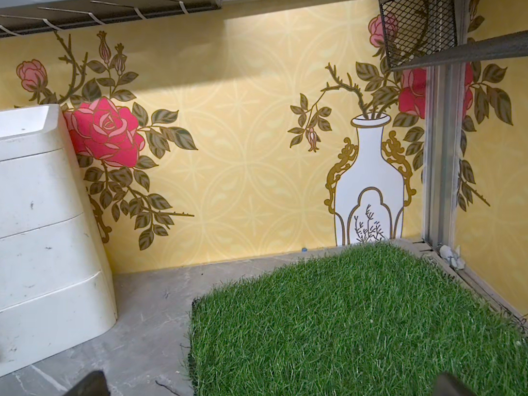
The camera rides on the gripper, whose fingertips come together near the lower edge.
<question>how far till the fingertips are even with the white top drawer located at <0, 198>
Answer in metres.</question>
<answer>The white top drawer located at <0, 198> is 0.260 metres ahead.</answer>
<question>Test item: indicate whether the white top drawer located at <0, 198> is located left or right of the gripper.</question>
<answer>That's left.</answer>
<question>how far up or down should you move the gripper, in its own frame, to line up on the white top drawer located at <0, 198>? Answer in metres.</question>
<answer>The gripper's vertical error to the white top drawer located at <0, 198>, expressed in its own frame, is 0.071 metres down.</answer>
